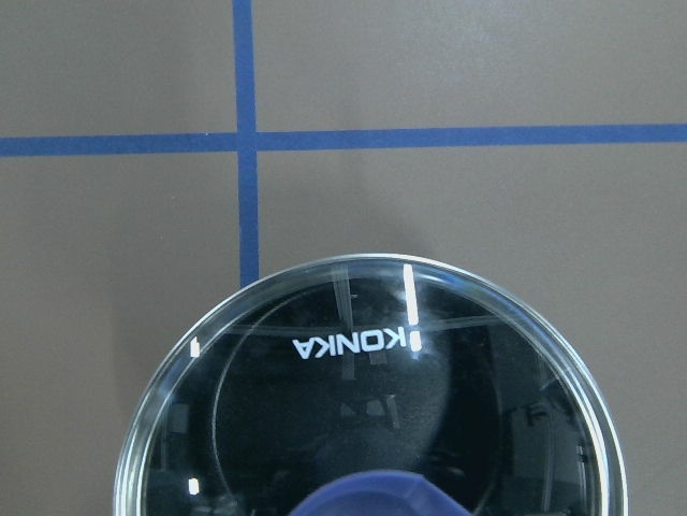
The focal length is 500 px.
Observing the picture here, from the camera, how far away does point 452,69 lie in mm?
266

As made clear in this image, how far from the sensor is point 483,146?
267 mm

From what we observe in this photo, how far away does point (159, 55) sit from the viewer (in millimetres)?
261

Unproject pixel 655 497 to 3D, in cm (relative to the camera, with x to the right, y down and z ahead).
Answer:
(16.9, 12.8, 26.8)

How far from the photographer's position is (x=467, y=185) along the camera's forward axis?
26.6 centimetres

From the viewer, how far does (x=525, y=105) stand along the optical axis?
0.268 m

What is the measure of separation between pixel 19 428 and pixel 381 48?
0.274 m

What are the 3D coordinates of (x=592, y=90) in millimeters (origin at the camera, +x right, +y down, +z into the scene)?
(134, -91, 269)

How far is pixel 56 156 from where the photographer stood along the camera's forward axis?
0.849 ft

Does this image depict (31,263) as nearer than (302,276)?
No

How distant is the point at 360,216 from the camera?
26.4 centimetres

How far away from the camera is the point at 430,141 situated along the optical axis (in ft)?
0.872

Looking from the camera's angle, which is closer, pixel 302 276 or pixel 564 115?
pixel 302 276

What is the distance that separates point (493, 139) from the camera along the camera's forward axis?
0.267 metres

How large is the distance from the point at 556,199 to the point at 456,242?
59mm

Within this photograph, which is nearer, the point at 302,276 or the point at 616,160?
the point at 302,276

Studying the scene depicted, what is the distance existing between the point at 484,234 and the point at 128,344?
196mm

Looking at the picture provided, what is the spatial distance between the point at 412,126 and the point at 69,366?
0.219m

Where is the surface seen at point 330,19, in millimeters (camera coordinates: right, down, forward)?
(-7, -127, 265)

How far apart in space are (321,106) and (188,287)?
0.387 ft

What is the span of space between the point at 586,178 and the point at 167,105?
226mm
